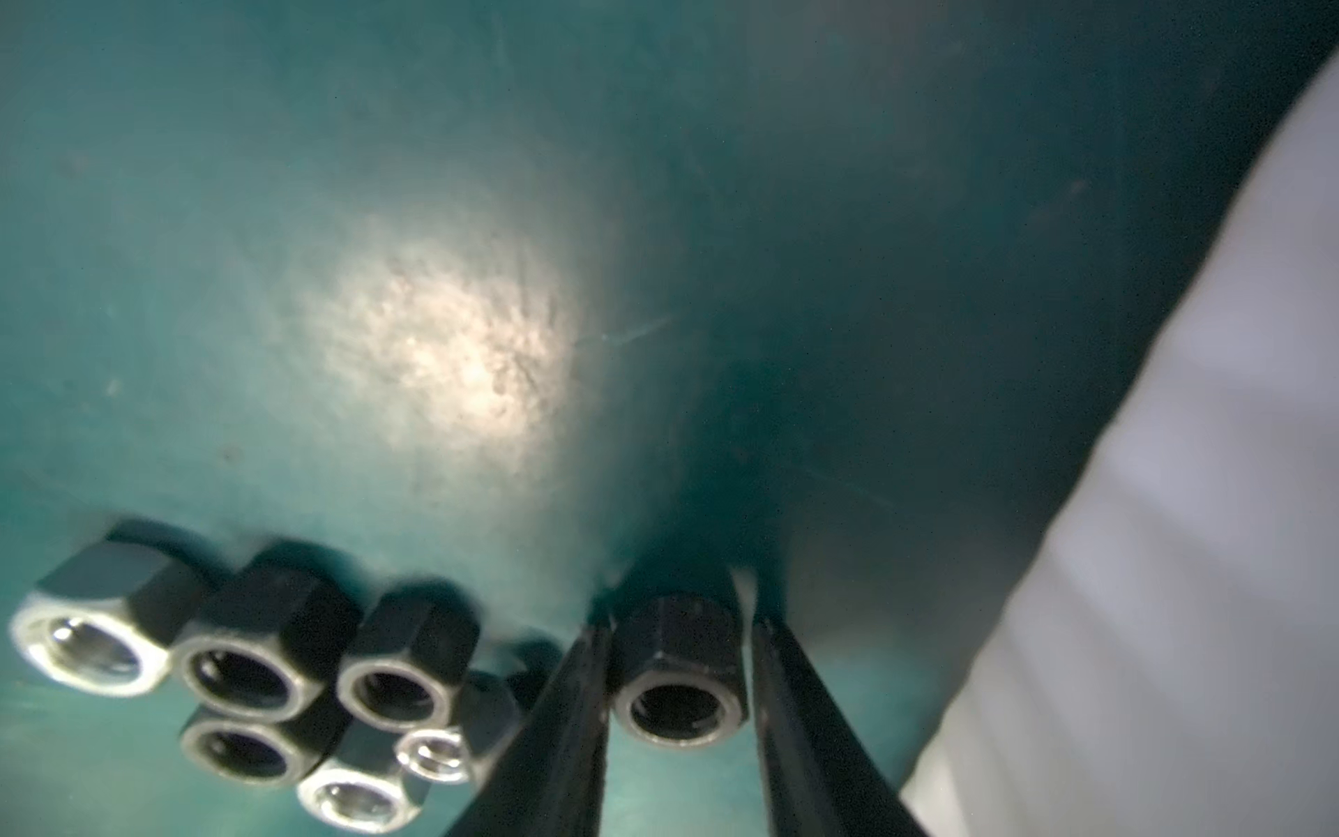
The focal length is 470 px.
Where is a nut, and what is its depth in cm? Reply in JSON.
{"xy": [258, 649], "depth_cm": 7.7}
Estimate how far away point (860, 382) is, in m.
0.070
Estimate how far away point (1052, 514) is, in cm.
8.0
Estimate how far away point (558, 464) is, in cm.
7.7
